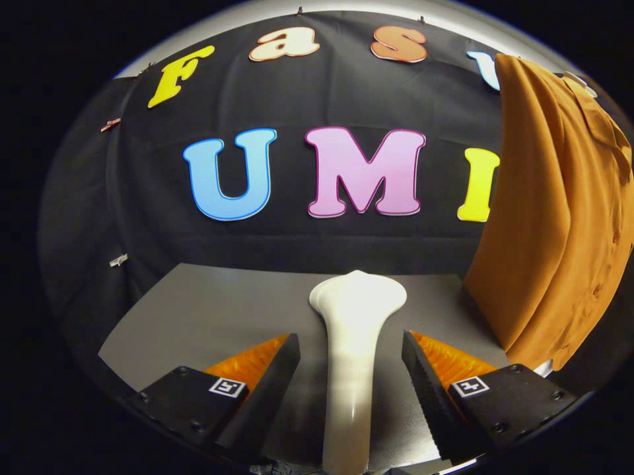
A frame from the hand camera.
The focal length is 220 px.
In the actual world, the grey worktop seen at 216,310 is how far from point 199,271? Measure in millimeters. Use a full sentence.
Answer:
The actual distance between the grey worktop seen at 216,310 and point 199,271 is close to 145mm.
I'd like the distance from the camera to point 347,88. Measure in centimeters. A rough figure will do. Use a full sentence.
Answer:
Point 347,88 is at a depth of 54cm.
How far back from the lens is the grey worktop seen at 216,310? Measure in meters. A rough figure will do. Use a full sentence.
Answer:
Relative to the camera, the grey worktop seen at 216,310 sits at a depth of 0.29m.
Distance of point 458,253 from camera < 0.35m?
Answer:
No.
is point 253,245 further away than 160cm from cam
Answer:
No.
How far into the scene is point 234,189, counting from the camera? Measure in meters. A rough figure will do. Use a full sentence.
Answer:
The distance from the camera to point 234,189 is 0.69m.
